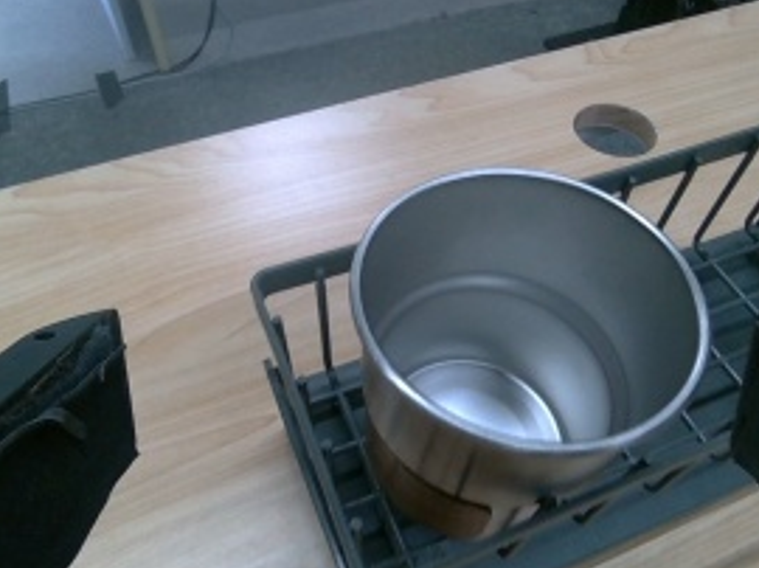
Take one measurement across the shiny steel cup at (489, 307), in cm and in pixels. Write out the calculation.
Actual span ≈ 7.6 cm
Opposite edges: (412, 191), (596, 468)
Span in the image = √((596 - 412)² + (468 - 191)²) = 333 px
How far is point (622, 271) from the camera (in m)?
0.16
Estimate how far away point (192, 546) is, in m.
0.23
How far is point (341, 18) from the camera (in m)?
1.60
